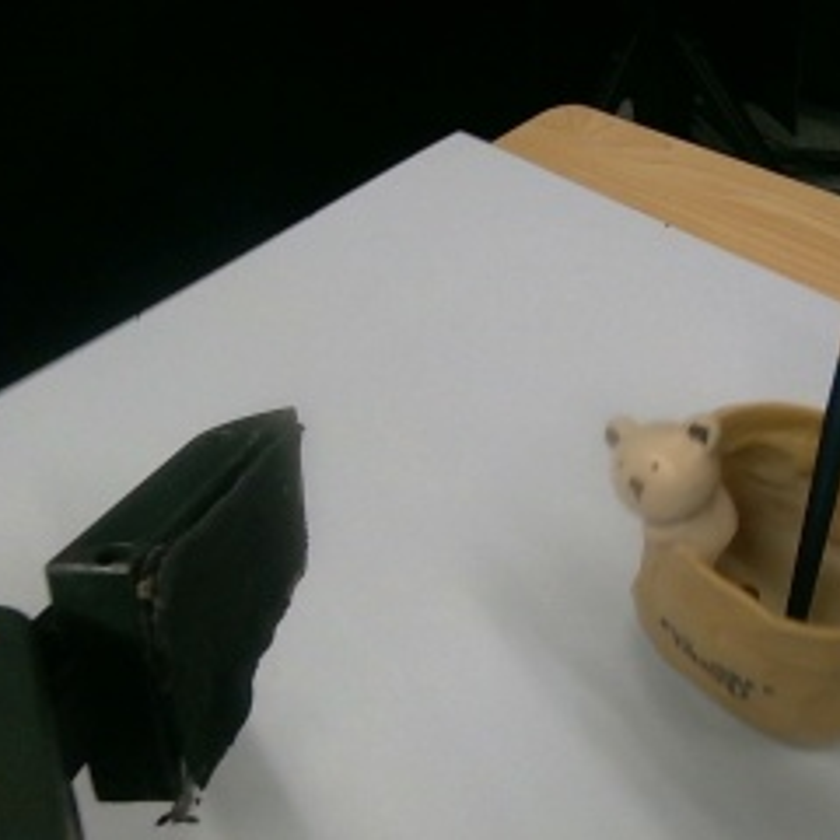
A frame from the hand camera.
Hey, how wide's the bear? 25mm.
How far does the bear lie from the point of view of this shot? 185mm.
